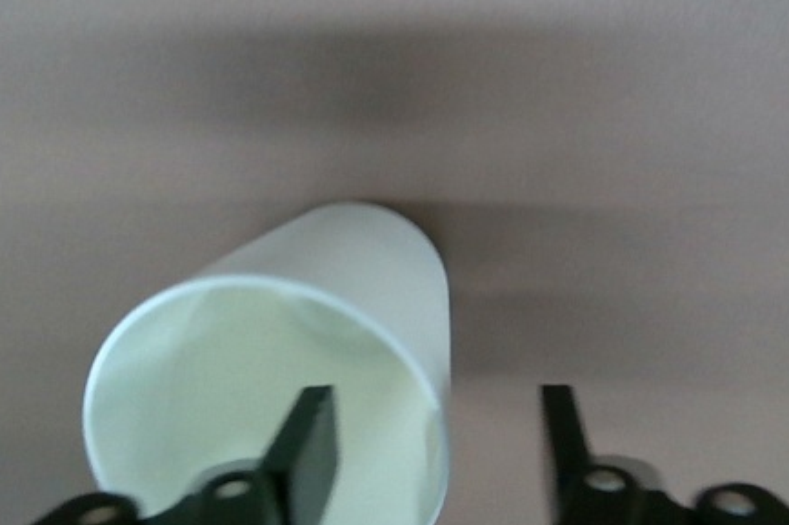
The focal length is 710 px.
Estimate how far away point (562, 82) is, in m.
0.197
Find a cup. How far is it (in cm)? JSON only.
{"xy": [335, 300], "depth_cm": 13.9}
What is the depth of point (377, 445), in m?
0.185
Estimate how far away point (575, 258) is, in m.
0.209
